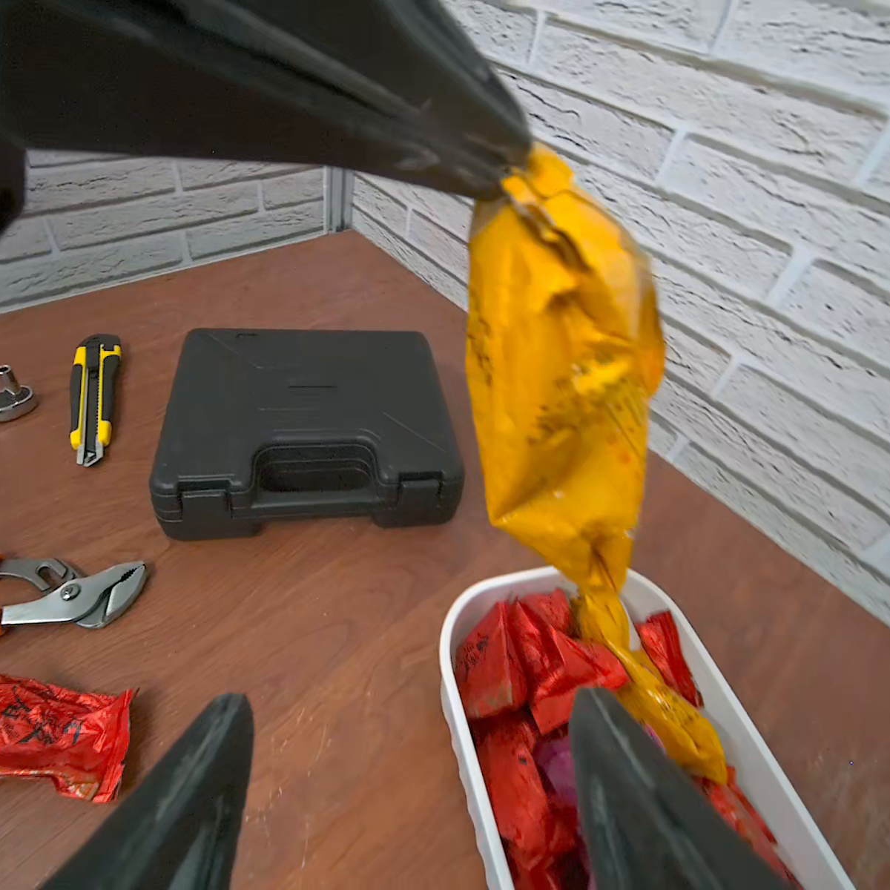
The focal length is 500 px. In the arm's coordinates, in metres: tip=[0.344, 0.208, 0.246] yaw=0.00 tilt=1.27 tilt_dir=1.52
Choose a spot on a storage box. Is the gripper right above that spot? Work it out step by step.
Storage box: at (450, 640)
Going straight down, the gripper lands: below the picture
Error right in the picture ≈ 0.045 m
Error up in the picture ≈ 0.102 m
Picture right, in the arm's axes = (cos(yaw), sin(yaw)) = (cos(0.00), sin(0.00)) = (1.000, 0.000)
Picture up, in the arm's axes = (-sin(yaw), cos(yaw)) = (0.000, 1.000)
Move = error right × picture right + error up × picture up = 0.045 × (1.000, 0.000) + 0.102 × (0.000, 1.000) = (0.045, 0.102) m
Goal = tip + move = (0.344, 0.208) + (0.045, 0.102) = (0.389, 0.310) m
Distance to move = √(0.045² + 0.102²) = 0.111 m
Lined up (within 0.02 m)? 0.111 ≥ 0.02, so no
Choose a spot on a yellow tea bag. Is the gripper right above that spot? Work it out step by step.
Yellow tea bag: at (563, 369)
Going straight down, the gripper lands: below the picture
Error right in the picture ≈ 0.023 m
Error up in the picture ≈ 0.046 m
Picture right, in the arm's axes = (cos(yaw), sin(yaw)) = (cos(0.00), sin(0.00)) = (1.000, 0.000)
Picture up, in the arm's axes = (-sin(yaw), cos(yaw)) = (0.000, 1.000)
Move = error right × picture right + error up × picture up = 0.023 × (1.000, 0.000) + 0.046 × (0.000, 1.000) = (0.023, 0.046) m
Goal = tip + move = (0.344, 0.208) + (0.023, 0.046) = (0.367, 0.254) m
Distance to move = √(0.023² + 0.046²) = 0.051 m
Lined up (within 0.02 m)? 0.051 ≥ 0.02, so no
